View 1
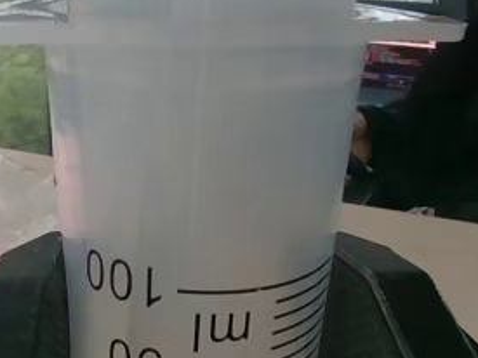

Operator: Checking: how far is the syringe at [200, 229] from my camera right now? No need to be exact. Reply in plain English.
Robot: Estimated at 7 cm.
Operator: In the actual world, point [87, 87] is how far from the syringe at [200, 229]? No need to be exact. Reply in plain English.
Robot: About 2 cm, straight-line.
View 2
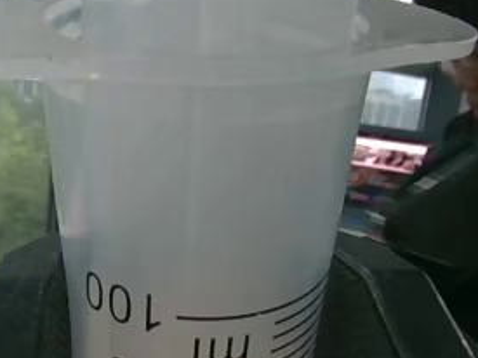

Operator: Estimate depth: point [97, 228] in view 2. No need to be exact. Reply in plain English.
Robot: 7 cm from the camera.
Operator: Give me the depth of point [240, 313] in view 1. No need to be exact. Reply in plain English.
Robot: Maybe 8 cm.
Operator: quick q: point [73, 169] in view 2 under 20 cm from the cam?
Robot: Yes.
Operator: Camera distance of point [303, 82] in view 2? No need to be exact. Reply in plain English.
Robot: It's roughly 7 cm from the lens.
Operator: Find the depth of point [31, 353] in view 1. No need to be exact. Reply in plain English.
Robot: I'd say 6 cm.
